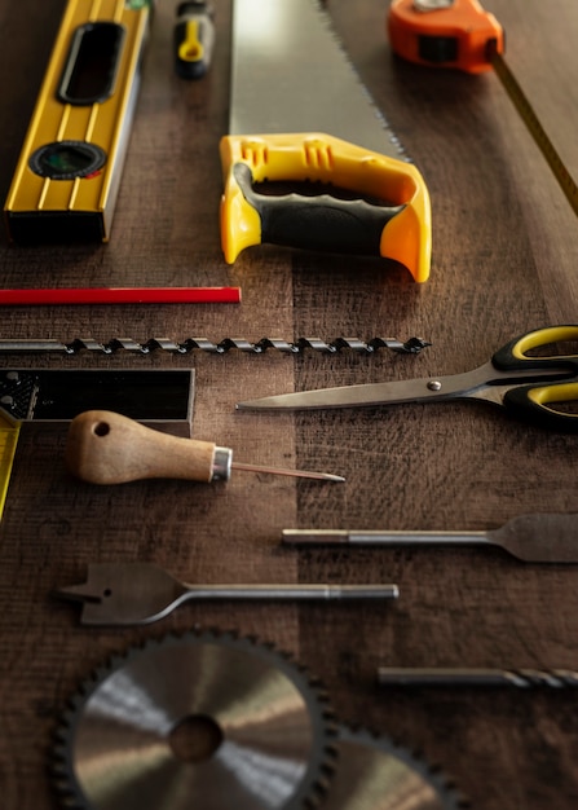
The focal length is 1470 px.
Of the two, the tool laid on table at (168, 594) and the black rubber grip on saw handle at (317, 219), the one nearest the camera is the tool laid on table.
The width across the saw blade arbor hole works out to 2 cm.
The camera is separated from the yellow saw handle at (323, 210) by 81 cm.
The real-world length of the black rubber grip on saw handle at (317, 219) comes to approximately 8 cm.
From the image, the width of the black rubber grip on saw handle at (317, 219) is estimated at 3 cm.
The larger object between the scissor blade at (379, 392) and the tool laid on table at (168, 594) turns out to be the tool laid on table.
